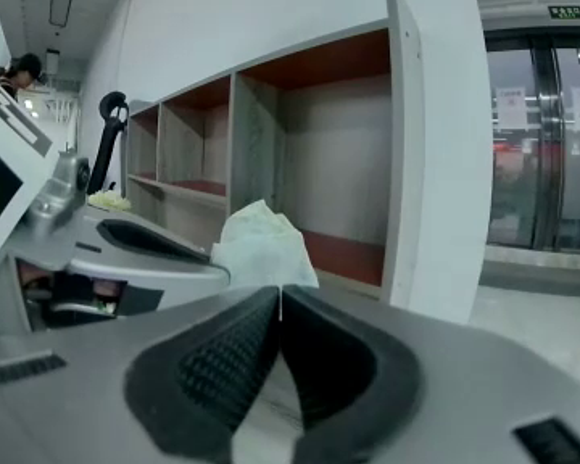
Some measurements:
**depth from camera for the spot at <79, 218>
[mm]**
Approximately 114 mm.

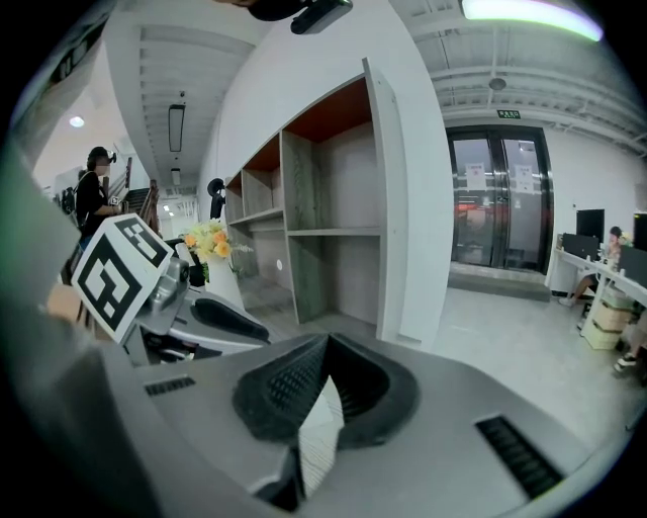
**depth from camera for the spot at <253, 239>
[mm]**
Approximately 857 mm.

